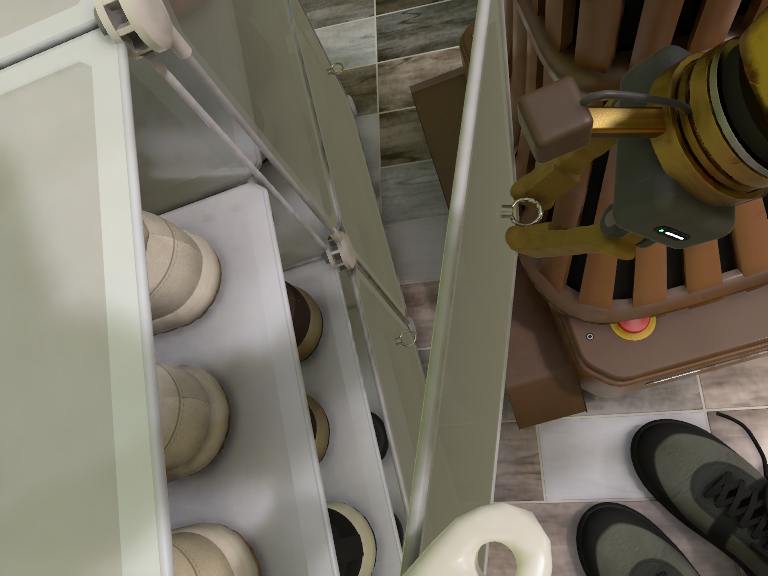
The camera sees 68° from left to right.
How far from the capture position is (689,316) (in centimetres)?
61.5

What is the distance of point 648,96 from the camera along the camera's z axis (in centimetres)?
22.2

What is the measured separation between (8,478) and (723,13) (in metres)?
0.443

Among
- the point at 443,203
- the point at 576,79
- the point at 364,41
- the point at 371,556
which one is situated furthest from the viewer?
the point at 364,41

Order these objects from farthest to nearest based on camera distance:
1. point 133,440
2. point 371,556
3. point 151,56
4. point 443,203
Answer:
point 443,203, point 371,556, point 151,56, point 133,440

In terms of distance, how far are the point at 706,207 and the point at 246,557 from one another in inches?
11.83

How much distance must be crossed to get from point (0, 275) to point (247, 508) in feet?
0.636

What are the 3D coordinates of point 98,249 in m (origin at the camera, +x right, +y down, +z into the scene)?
(-0.119, -0.016, 0.240)

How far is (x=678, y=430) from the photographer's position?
0.717 metres

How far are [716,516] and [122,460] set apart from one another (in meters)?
0.685

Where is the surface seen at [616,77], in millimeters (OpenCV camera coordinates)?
(157, -142, 388)

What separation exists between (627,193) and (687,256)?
375 mm

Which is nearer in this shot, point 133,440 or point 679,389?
point 133,440

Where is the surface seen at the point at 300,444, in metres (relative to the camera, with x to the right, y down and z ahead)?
(-0.052, 0.097, 0.358)

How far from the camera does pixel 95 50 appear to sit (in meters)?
0.278

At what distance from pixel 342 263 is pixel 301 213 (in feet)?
0.259

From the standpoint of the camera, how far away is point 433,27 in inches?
41.87

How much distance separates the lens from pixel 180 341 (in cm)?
40.2

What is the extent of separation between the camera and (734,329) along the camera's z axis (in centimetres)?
60.1

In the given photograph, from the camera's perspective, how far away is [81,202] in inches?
9.86

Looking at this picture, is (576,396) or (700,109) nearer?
(700,109)

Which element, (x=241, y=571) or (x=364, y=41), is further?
(x=364, y=41)

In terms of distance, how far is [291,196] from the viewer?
0.610m
